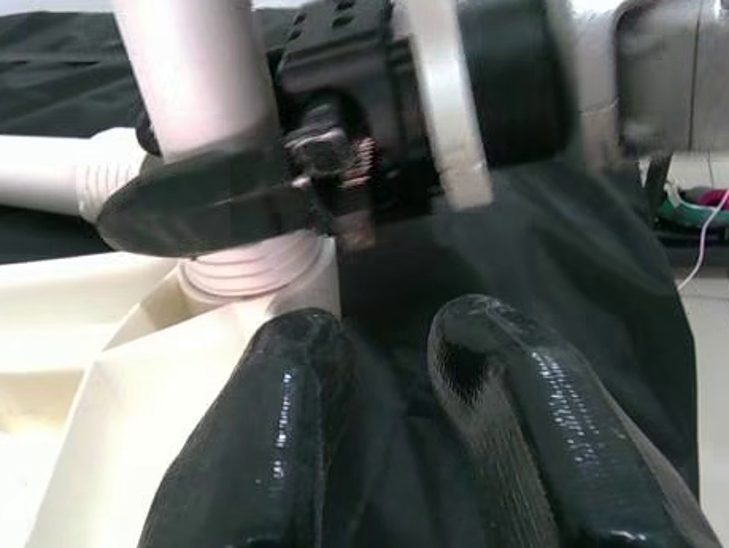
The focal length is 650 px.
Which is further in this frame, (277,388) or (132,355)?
(132,355)

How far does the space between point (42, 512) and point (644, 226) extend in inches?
10.09

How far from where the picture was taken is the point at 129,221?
0.169 metres

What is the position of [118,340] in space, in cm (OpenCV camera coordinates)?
(-7.0, 1.9, 18.1)

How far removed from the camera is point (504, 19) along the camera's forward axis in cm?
14.9

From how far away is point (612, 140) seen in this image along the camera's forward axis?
0.502 feet

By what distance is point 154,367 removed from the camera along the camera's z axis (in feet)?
0.582

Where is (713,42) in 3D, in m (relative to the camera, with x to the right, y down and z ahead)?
(0.072, -0.048, 0.136)

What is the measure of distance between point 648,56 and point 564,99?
19 mm

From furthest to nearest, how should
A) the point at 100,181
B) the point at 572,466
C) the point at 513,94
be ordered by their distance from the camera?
the point at 100,181
the point at 513,94
the point at 572,466

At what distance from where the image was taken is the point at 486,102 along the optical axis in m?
0.152

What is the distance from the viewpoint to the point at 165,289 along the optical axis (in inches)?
7.86

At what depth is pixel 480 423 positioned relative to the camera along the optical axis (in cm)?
8.3

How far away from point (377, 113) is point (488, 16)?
3.3 cm

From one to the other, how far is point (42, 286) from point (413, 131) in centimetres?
13.9

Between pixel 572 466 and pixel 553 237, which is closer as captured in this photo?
pixel 572 466

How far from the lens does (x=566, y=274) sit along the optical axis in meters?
0.261

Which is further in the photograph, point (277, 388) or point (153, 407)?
point (153, 407)

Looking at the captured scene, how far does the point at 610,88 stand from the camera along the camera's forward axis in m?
0.145

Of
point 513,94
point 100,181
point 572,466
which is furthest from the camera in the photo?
point 100,181

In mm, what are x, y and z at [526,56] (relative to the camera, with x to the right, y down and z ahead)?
(37, -49, 148)

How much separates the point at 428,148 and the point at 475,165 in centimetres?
1.3

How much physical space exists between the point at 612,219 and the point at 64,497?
0.797ft
